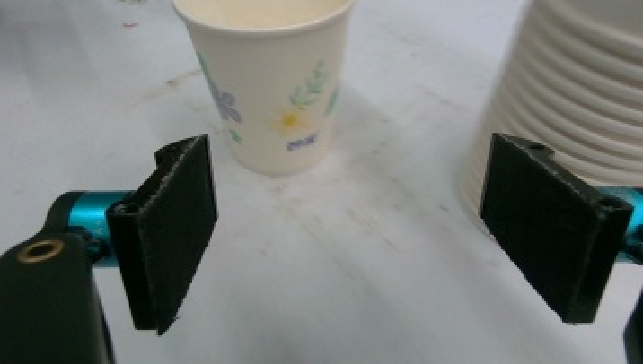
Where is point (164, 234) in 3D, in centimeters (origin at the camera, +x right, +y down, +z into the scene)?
(-3.0, 1.0, 7.3)

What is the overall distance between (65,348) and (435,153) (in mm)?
182

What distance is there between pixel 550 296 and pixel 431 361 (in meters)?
0.071

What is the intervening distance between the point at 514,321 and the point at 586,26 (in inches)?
4.01

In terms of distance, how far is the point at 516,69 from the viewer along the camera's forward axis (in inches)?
5.18

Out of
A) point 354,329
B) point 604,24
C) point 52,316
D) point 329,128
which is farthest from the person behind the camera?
point 329,128

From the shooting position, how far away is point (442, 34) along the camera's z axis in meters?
0.286

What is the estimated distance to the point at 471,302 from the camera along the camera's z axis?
0.489 feet

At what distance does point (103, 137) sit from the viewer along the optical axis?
0.692 feet

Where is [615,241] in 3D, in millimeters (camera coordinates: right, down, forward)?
(50, 10, 66)

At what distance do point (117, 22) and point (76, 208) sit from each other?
0.918 feet

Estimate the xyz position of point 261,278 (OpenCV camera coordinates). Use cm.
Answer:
(-2.4, 3.9, 15.5)

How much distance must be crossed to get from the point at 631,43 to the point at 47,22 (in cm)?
36.5

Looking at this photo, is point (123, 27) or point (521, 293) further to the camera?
point (123, 27)

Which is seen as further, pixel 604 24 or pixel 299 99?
pixel 299 99

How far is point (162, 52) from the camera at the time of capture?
26.8cm

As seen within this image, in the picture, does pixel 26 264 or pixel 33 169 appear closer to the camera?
pixel 26 264

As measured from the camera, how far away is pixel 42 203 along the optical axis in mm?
180

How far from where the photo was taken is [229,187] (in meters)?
0.187

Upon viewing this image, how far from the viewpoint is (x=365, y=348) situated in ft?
0.452

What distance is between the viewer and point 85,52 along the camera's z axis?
270 millimetres

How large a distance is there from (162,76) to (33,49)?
0.359ft

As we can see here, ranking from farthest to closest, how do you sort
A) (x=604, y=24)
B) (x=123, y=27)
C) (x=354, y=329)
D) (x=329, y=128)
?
1. (x=123, y=27)
2. (x=329, y=128)
3. (x=354, y=329)
4. (x=604, y=24)
